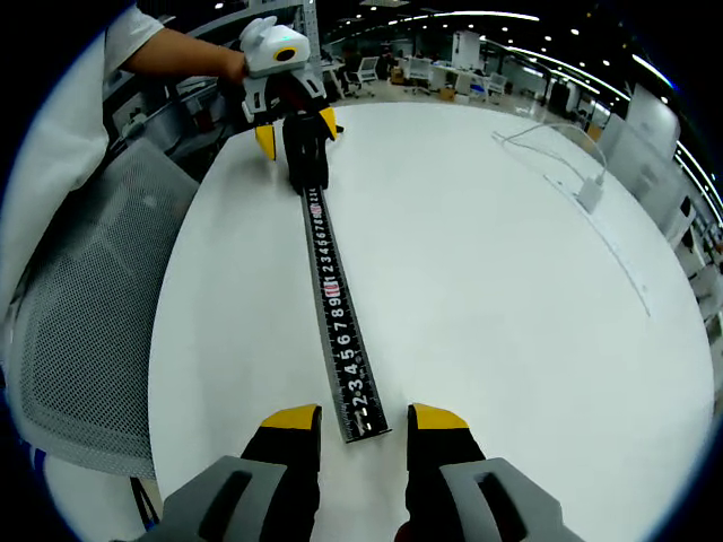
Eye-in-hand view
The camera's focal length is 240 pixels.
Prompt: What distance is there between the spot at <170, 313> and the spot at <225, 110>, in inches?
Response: 49.7 inches

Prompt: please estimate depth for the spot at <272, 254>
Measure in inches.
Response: 8.0 inches

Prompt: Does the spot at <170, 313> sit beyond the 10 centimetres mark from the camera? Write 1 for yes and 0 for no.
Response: 1

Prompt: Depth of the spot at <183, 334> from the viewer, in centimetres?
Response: 16.6 centimetres

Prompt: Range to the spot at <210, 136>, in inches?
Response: 33.7 inches

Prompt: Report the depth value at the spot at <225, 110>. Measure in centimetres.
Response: 82.6 centimetres

